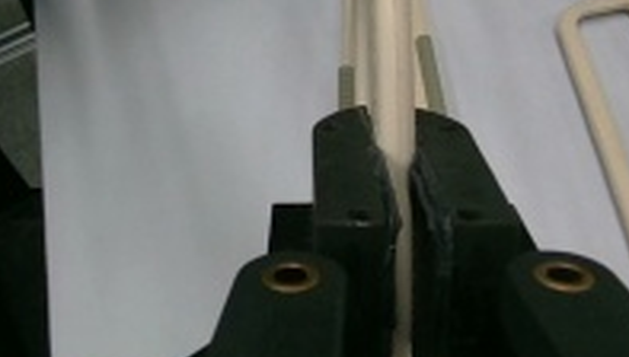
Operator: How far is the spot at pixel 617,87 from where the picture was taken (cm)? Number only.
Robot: 22.4
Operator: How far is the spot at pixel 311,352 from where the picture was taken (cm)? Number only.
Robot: 6.4
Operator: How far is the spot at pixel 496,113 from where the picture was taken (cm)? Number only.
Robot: 23.3
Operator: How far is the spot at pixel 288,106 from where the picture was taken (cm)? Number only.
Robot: 26.0
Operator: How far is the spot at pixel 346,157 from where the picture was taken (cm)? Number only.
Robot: 10.0
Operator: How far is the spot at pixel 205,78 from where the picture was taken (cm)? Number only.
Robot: 28.0
